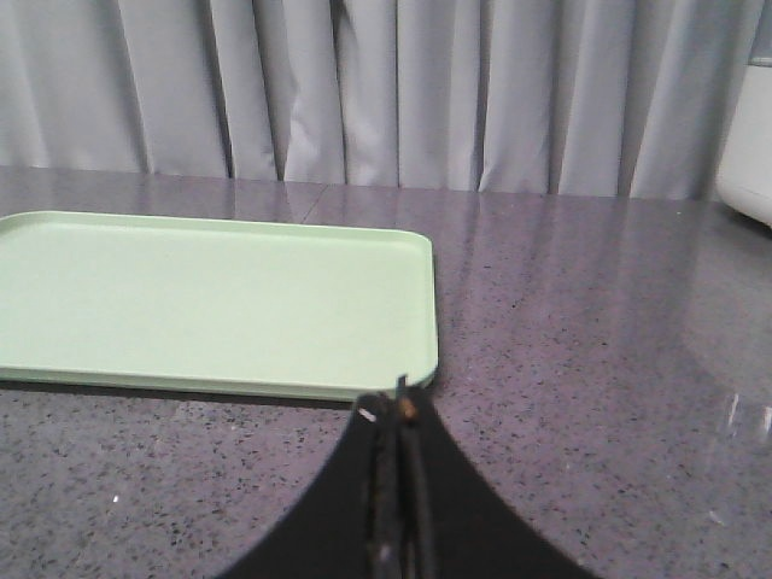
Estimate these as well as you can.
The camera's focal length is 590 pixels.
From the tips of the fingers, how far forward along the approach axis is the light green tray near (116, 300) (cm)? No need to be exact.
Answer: 27 centimeters.
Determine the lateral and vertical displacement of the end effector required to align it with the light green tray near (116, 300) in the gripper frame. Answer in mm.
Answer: Left: 184 millimeters and down: 87 millimeters.
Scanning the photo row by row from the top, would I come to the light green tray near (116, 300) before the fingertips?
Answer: Yes.
